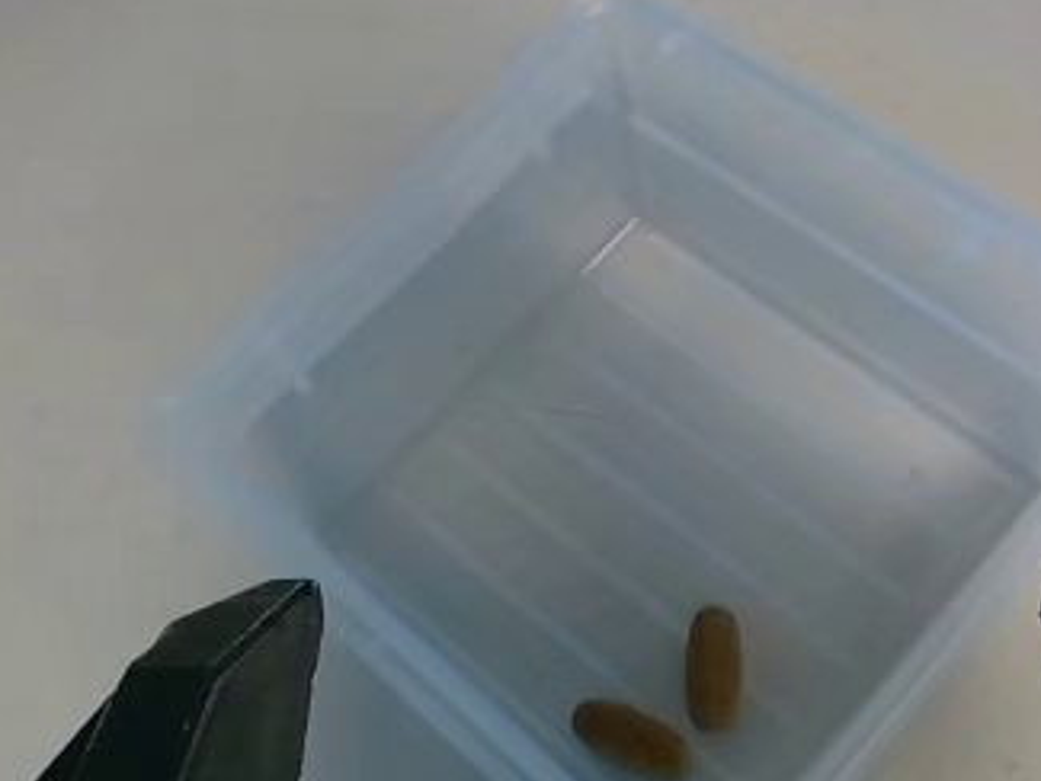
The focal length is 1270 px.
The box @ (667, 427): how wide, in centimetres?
11.1 centimetres
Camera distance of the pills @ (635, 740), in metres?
0.180 metres
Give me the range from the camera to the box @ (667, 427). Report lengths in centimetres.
20.8 centimetres
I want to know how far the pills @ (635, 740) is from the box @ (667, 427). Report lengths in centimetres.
5.5 centimetres
